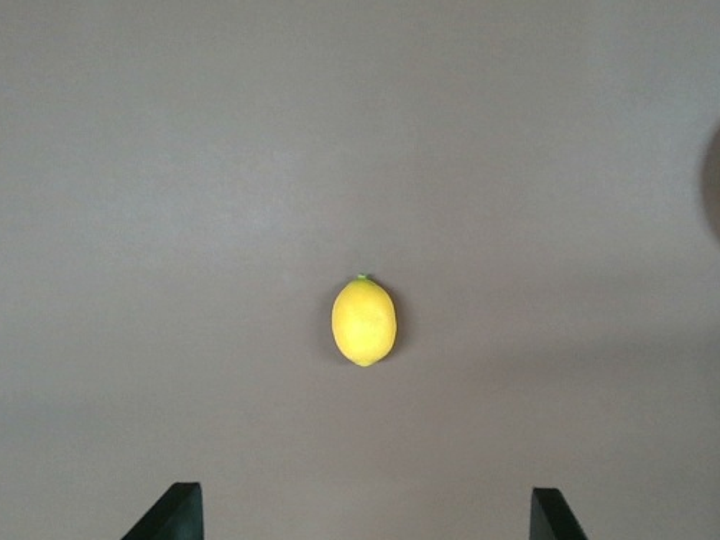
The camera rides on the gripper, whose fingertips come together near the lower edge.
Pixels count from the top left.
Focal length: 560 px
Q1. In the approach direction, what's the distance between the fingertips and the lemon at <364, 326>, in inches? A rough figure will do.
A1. 15

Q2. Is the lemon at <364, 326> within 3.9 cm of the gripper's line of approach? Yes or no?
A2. Yes.

